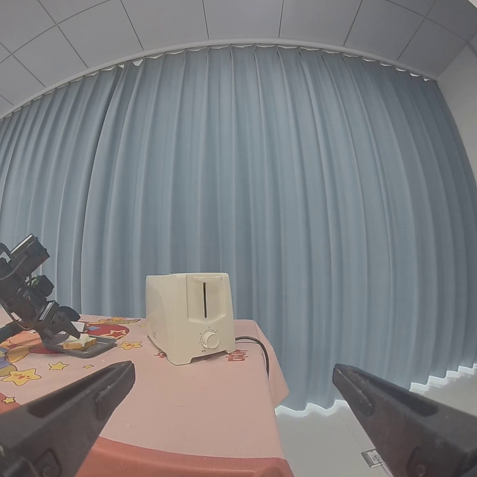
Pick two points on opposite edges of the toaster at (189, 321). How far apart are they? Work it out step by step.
Physical size ≈ 15.3 cm
Edges: (186, 273), (193, 358)
Size in pixels = √((193 − 186)² + (358 − 273)²) = 85 px
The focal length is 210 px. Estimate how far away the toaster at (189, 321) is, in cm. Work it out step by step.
Distance from the camera = focal length × physical size ÷ size in pixels = 210 × 15.3 ÷ 85 = 37.8 cm
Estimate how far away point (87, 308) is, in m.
1.241
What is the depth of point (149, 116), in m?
1.332
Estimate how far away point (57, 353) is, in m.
0.341
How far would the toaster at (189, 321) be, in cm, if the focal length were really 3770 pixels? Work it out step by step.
Distance from the camera = focal length × physical size ÷ size in pixels = 3770 × 15.3 ÷ 85 = 678.6 cm
